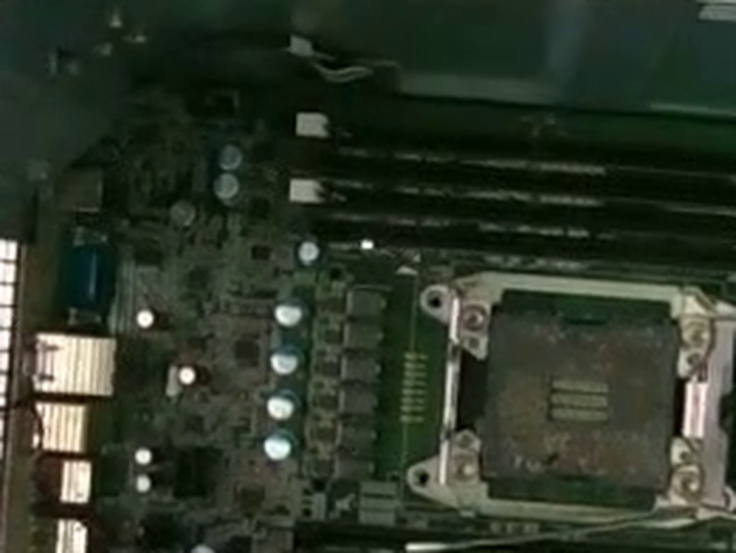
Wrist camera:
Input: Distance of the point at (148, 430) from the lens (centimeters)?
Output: 36.0 cm.
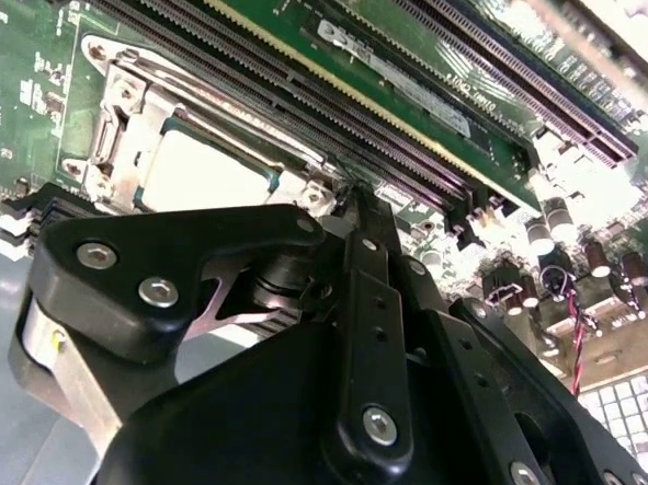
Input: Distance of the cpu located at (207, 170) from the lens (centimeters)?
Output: 15.3 cm.
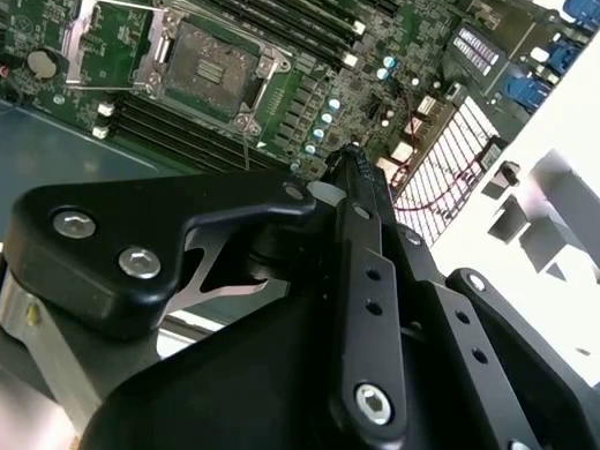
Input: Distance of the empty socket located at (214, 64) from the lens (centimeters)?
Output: 33.1 cm.
